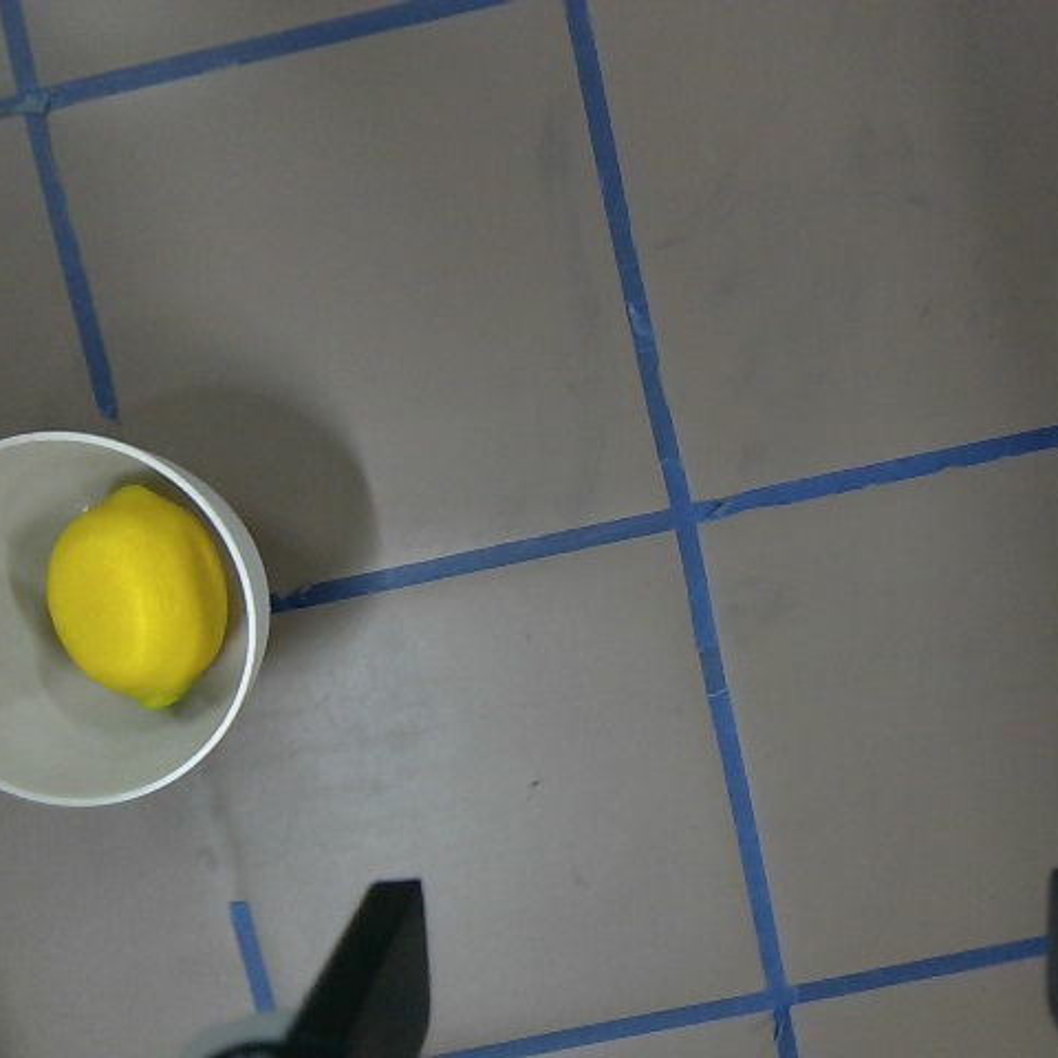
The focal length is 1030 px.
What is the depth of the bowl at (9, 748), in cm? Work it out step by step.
Real size: about 15.0 cm
Edges: (108, 439), (108, 803)
Size in pixels = 803 - 439 = 364 px
Depth = focal length * real size / size in pixels = 1030 * 15.0 / 364 = 42.4 cm
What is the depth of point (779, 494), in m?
0.47
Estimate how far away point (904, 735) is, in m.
0.48
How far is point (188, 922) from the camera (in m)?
0.50
